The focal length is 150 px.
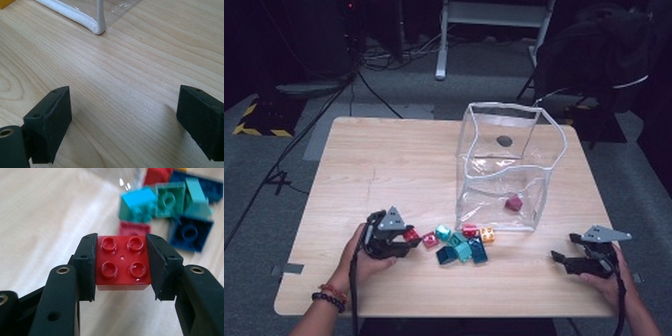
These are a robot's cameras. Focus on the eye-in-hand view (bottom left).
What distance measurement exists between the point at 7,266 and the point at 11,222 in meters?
0.05

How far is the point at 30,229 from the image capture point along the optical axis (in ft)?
0.53

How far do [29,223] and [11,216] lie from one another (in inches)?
0.95

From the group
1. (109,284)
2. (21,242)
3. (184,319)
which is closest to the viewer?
(184,319)

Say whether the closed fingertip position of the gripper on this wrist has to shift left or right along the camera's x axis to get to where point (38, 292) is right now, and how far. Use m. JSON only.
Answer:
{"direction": "left", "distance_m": 0.039}

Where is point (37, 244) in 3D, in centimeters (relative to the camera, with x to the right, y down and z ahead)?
(-7.6, -0.7, 15.4)

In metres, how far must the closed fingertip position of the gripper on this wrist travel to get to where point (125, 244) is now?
0.005

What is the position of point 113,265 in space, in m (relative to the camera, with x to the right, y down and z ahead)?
(0.001, 0.008, 0.098)

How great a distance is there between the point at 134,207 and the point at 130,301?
8.5cm

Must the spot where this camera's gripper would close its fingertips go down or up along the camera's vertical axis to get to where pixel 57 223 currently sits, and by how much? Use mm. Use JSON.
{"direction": "up", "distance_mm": 28}

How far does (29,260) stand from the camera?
0.14 meters

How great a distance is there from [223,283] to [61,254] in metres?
0.16

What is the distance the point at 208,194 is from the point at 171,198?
0.175ft

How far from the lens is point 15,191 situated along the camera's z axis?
189 mm

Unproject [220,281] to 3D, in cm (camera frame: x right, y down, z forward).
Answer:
(10.2, 2.8, 14.2)

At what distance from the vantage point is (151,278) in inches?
3.81

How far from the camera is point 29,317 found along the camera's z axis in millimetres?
62

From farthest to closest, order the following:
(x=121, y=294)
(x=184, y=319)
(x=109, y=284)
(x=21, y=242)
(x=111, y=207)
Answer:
(x=111, y=207)
(x=21, y=242)
(x=121, y=294)
(x=109, y=284)
(x=184, y=319)

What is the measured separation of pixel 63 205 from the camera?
18.1cm

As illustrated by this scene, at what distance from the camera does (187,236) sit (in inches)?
5.76

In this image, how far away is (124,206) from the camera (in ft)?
0.48

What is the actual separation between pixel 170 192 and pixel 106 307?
0.444 ft

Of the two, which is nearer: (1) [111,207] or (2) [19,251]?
(2) [19,251]

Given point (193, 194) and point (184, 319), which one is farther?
point (193, 194)

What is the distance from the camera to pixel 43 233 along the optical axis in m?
0.16

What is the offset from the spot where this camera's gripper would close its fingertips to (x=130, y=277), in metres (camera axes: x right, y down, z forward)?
(0.007, 0.021, -0.010)
